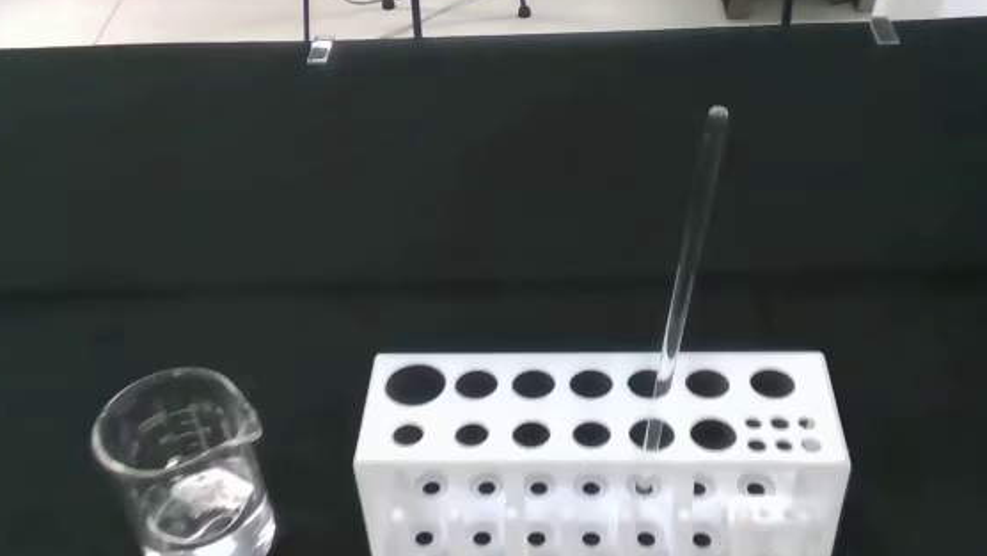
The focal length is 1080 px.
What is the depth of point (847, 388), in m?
0.65
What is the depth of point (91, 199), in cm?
81.6
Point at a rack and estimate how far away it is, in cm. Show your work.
Position in the image: (602, 498)
Edges: (359, 492), (844, 492)
Span in the image = 844 - 359 = 485 px
Real span ≈ 22.6 cm
Distance from the camera = focal length × real span / span in the image = 1080 × 22.6 / 485 = 50.3 cm
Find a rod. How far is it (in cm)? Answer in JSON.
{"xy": [686, 256], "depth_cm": 47.2}
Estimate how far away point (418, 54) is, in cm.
96.6
